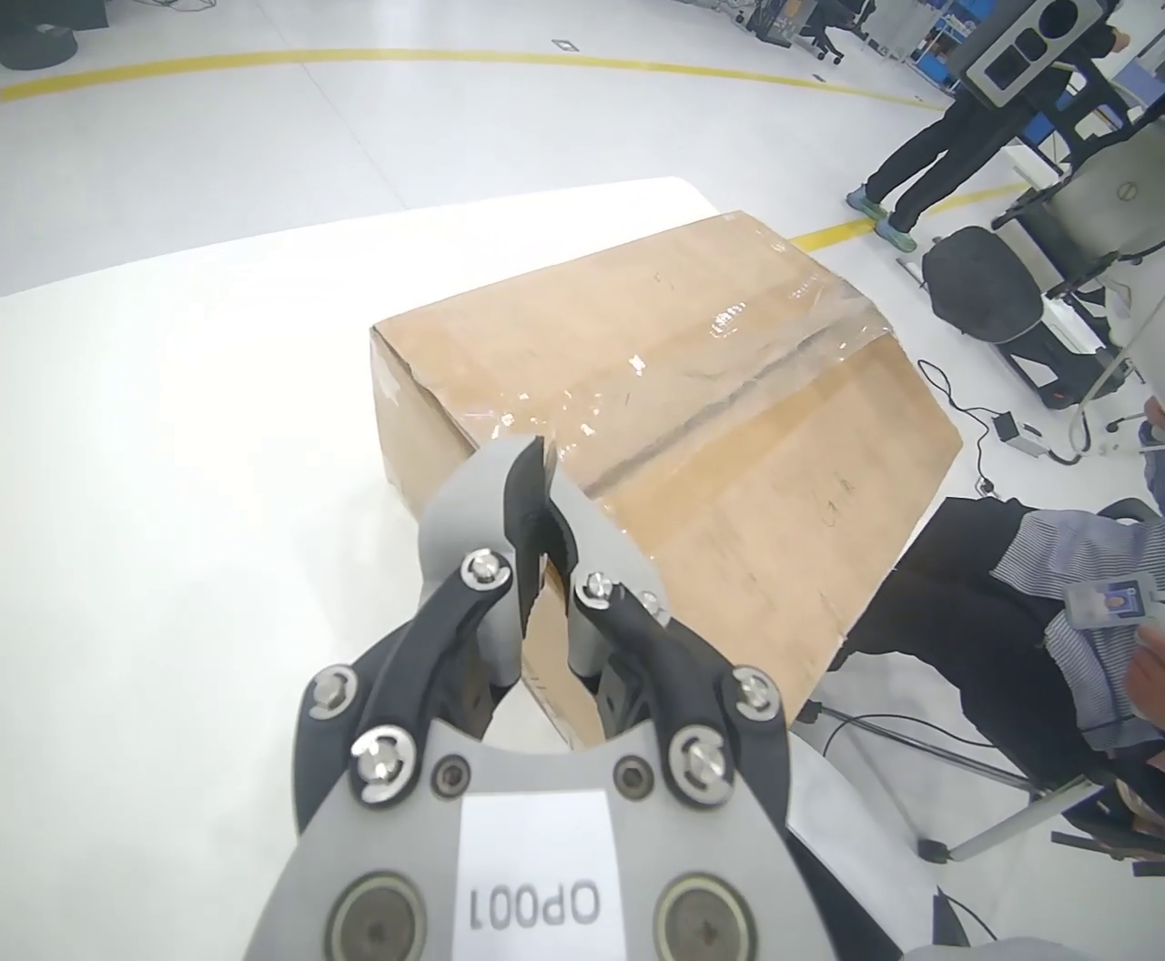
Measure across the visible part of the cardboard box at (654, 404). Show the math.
Physical span ≈ 26.7 cm
Opposite edges: (457, 296), (905, 541)
Span in the image = √((905 − 457)² + (541 − 296)²) = 511 px
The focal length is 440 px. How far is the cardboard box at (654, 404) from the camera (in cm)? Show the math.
Depth = focal length × physical span / span in the image = 440 × 26.7 / 511 = 23.0 cm
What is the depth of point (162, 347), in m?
0.323
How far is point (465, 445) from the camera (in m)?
0.167
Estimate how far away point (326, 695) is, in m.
0.068
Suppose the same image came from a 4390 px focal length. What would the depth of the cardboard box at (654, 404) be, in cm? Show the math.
Depth = focal length × physical span / span in the image = 4390 × 26.7 / 511 = 229.4 cm
